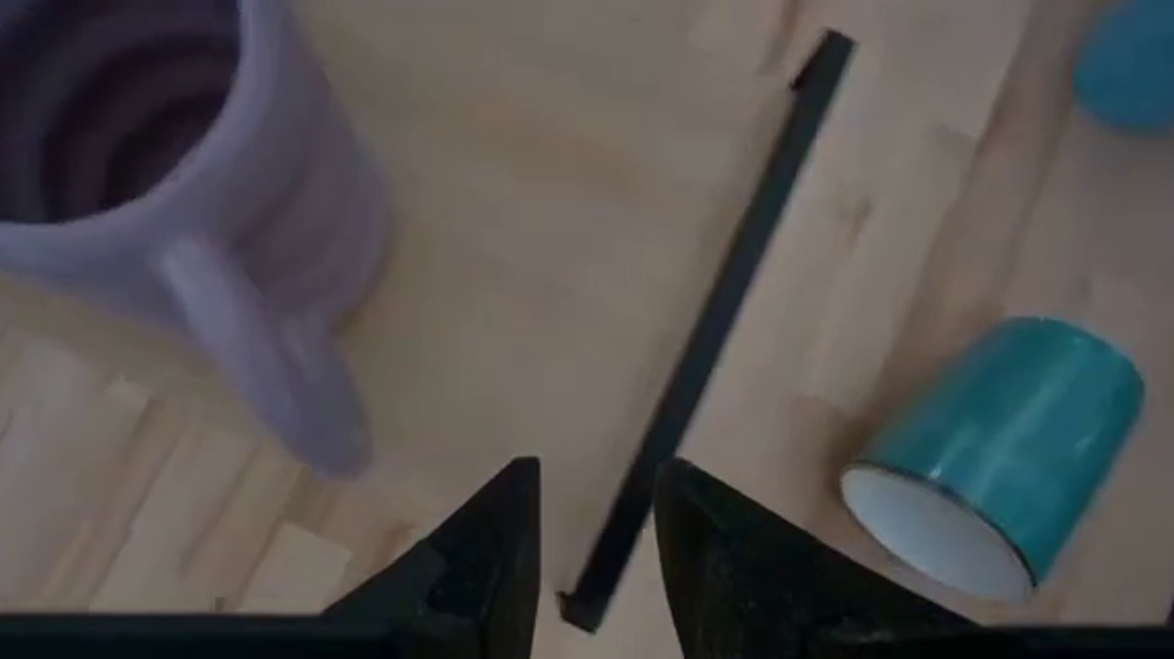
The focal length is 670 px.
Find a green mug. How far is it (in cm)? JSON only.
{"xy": [972, 482], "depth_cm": 28.8}
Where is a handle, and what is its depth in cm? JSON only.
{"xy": [234, 323], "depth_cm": 13.3}
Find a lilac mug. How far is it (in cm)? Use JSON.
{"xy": [63, 127], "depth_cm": 17.2}
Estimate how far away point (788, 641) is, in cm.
6.3
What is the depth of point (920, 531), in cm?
34.9
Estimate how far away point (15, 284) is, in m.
0.223
